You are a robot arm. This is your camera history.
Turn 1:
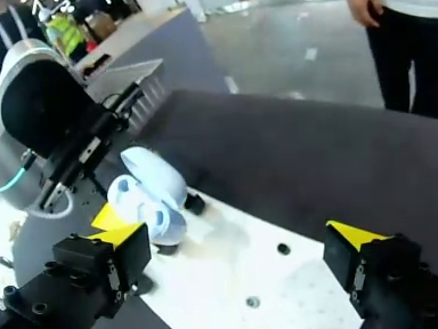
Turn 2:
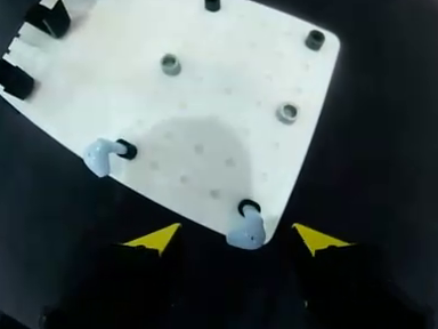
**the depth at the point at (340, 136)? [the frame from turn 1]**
10.4 inches

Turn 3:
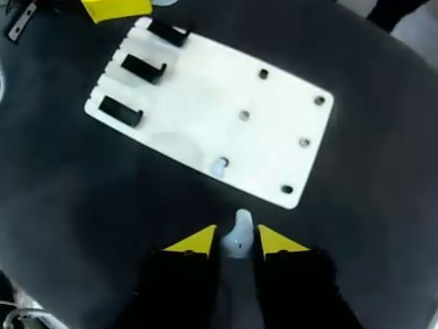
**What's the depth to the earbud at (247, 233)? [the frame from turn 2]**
4.1 inches

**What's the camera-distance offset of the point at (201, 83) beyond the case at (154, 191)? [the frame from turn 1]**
46.9 inches

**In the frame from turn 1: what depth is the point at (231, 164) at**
12.6 inches

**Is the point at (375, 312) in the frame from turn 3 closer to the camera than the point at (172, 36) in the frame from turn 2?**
No

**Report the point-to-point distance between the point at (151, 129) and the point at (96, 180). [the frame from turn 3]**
3.9 inches

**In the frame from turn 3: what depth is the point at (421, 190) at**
11.2 inches

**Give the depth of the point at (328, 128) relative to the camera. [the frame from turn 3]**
11.4 inches

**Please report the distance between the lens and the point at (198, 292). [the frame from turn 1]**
9.2 inches

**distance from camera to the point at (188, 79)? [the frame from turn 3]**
11.2 inches

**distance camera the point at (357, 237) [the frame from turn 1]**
3.3 inches

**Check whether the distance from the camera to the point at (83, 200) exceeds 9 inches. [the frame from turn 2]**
No

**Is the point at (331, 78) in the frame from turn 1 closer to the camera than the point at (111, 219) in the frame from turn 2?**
No

